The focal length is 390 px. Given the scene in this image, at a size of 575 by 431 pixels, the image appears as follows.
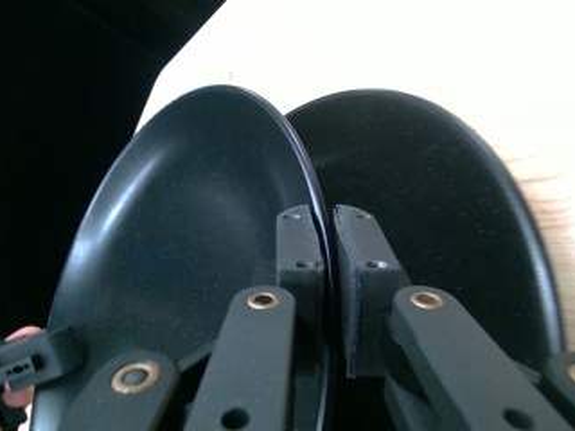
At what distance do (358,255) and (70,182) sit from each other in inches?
47.74

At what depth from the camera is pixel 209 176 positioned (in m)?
0.175

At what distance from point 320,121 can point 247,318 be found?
0.417ft

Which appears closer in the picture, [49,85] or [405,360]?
[405,360]

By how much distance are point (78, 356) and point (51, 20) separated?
45.39 inches

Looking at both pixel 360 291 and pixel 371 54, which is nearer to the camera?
pixel 360 291

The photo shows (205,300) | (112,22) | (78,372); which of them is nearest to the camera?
(205,300)

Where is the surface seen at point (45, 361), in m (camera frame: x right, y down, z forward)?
(-0.127, 0.077, 0.204)

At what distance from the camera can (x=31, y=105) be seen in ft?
3.394

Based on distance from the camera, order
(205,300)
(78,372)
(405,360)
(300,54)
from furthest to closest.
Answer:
1. (300,54)
2. (78,372)
3. (205,300)
4. (405,360)

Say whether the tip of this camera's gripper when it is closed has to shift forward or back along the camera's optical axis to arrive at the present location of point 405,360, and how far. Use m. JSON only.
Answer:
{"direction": "back", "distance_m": 0.046}

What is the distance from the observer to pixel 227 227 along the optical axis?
0.161 metres

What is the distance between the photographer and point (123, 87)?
3.864 feet

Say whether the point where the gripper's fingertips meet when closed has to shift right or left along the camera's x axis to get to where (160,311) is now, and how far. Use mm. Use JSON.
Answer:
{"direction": "left", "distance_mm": 68}

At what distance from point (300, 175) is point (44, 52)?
1.214 meters

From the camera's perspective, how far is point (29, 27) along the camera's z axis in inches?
40.04

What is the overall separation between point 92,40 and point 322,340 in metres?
1.288

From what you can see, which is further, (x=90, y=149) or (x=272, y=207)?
(x=90, y=149)

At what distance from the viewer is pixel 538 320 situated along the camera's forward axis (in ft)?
0.297

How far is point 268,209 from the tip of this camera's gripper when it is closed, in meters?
0.028

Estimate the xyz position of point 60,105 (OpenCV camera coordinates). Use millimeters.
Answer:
(-626, -305, 1074)

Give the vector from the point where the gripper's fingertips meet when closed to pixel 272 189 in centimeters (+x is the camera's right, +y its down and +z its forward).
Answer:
(-1.5, -1.5, 2.0)

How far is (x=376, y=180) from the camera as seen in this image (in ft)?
0.486

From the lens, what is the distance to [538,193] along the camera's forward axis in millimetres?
127

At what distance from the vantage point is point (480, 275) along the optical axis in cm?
10.8

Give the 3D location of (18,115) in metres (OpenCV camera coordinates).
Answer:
(-0.702, -0.261, 1.019)

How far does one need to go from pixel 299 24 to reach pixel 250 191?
0.777 ft
